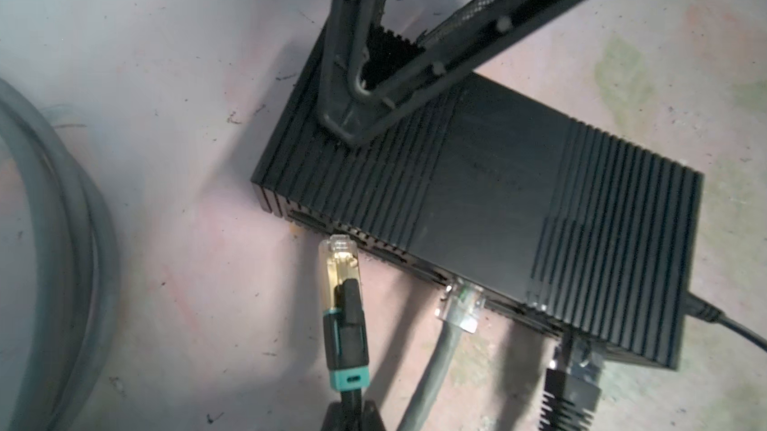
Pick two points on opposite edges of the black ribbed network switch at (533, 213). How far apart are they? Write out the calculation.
Real span ≈ 14.8 cm
Endpoints: (286, 105), (688, 281)
Span in the image = √((688 - 286)² + (281 - 105)²) = 439 px
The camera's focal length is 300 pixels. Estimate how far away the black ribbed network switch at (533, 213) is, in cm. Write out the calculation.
Distance = focal length · real span / span in the image = 300 · 14.8 / 439 = 10.1 cm
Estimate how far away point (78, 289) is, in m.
0.116
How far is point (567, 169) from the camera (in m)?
0.111
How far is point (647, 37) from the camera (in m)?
0.155
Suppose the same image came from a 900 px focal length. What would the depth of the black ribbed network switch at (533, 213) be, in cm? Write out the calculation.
Distance = focal length · real span / span in the image = 900 · 14.8 / 439 = 30.3 cm
